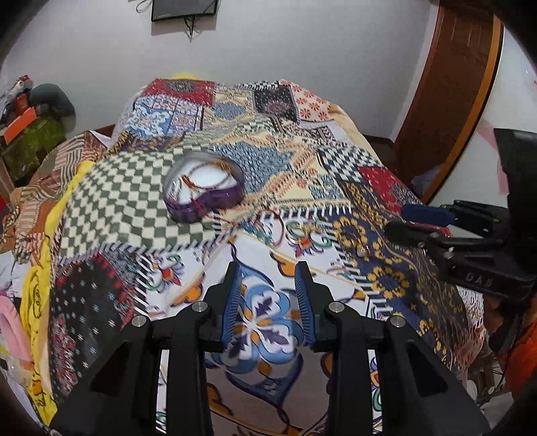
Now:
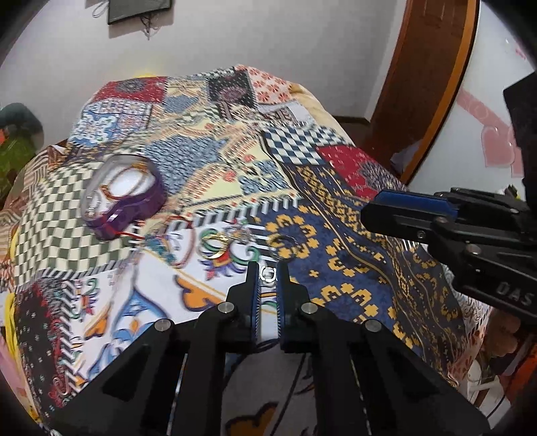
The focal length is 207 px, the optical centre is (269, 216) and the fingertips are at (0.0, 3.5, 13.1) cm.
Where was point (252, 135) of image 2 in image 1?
[312, 152]
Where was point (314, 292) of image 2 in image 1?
[369, 270]
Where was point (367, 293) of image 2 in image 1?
[402, 275]
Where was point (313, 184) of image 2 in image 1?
[358, 197]
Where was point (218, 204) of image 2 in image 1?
[297, 204]
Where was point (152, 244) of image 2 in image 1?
[249, 228]
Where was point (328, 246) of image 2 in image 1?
[374, 242]
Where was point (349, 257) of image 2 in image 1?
[388, 251]
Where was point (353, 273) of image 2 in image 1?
[391, 261]
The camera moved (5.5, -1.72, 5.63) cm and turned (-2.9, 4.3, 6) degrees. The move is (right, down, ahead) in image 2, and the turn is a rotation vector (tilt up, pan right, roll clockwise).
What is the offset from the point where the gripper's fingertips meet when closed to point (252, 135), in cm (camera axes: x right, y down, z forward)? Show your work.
Same point in image 1: (312, 152)
Lens distortion: too large to triangulate
Depth by eye ~ 25.7 cm
Right of the camera ~ -2.1 cm
Down from the camera ~ -10.6 cm
Offset = (right, down, depth) - fingertips = (-2.1, -10.6, 25.7) - (0.0, 3.5, 13.1) = (-2.1, -14.1, 12.6) cm
If I closed now, would that point be between the fingertips? no
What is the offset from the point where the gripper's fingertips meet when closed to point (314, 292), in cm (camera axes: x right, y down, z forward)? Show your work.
Same point in image 1: (369, 270)
Lens distortion: large, but it has little effect on this depth
With the camera's turn undone = (369, 270) rotated by (2.9, -4.3, -6) degrees = (354, 248)
Disparity in y = 248 - 292 = -44 px
Pixels from centre = 248 - 216 = 32 px
Depth = (focal length * move down - pixels from centre * move ahead) / disparity = (207 * (-1.72) - 32 * 5.63) / (-44) = (-356.04 - 180.16) / (-44) = -536.2 / (-44) = 12.2 cm
Right of the camera ~ 2.9 cm
Down from the camera ~ 4.9 cm
Offset = (right, down, depth) - fingertips = (2.9, 4.9, 12.2) - (0.0, 3.5, 13.1) = (2.9, 1.4, -0.9) cm
If I closed now, would that point be between the fingertips? maybe
